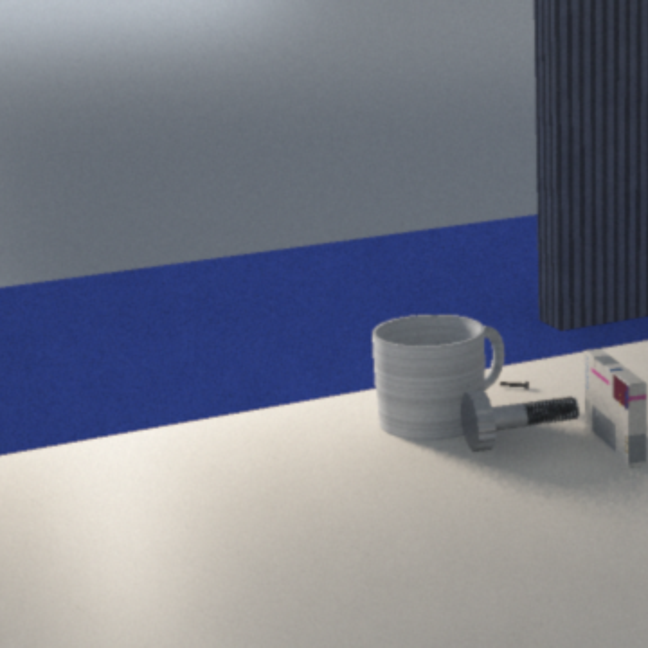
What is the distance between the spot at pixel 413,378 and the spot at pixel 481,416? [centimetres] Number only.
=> 7.0
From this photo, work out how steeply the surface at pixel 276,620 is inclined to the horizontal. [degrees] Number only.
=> 0
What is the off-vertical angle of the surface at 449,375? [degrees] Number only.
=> 1
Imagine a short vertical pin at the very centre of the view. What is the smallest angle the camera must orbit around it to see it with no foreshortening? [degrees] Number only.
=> 16
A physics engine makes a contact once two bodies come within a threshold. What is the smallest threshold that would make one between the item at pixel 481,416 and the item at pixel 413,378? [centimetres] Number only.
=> 0.6
